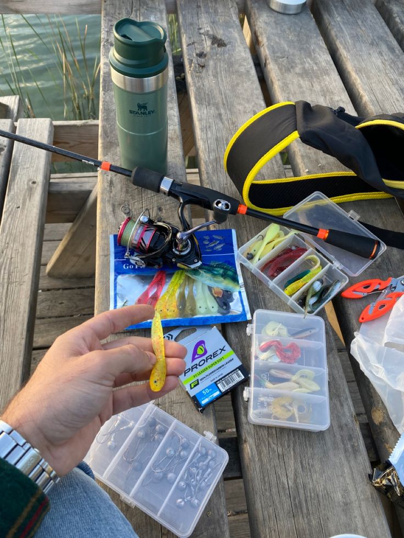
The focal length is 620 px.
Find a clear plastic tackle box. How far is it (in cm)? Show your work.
Location: (330, 258)
Endpoints: (262, 281), (358, 218)
Span in the image = sqrt((358 - 262)**2 + (281 - 218)**2) = 115 px
Real span ~ 14.9 cm
Distance = focal length * real span / span in the image = 620 * 14.9 / 115 = 80.3 cm
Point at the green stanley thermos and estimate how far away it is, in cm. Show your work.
Location: (141, 93)
Endpoints: (136, 21), (146, 168)
Span in the image = sqrt((146 - 136)**2 + (168 - 21)**2) = 147 px
Real span ~ 17.4 cm
Distance = focal length * real span / span in the image = 620 * 17.4 / 147 = 73.4 cm
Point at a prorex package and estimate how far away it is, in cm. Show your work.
Location: (209, 365)
Endpoints: (196, 328), (219, 397)
Span in the image = sqrt((219 - 196)**2 + (397 - 328)**2) = 73 px
Real span ~ 8.4 cm
Distance = focal length * real span / span in the image = 620 * 8.4 / 73 = 71.3 cm
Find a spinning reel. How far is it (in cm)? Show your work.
Location: (160, 241)
Endpoints: (118, 233), (200, 250)
Span in the image = sqrt((200 - 118)**2 + (250 - 233)**2) = 84 px
Real span ~ 10.1 cm
Distance = focal length * real span / span in the image = 620 * 10.1 / 84 = 74.5 cm
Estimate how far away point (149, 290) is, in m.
0.766
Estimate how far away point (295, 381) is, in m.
0.708
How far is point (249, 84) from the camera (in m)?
0.957
